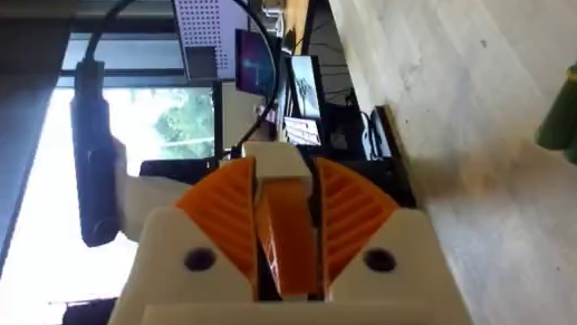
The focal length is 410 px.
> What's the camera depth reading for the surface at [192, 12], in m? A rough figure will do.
2.0m
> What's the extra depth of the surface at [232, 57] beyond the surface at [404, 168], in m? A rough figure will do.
1.9m
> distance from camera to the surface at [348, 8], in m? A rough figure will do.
0.7m
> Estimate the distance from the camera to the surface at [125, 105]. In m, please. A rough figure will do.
3.3m
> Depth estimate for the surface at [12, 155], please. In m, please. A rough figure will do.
2.6m
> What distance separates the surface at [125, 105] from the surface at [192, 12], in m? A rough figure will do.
1.6m
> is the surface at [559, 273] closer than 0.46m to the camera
Yep
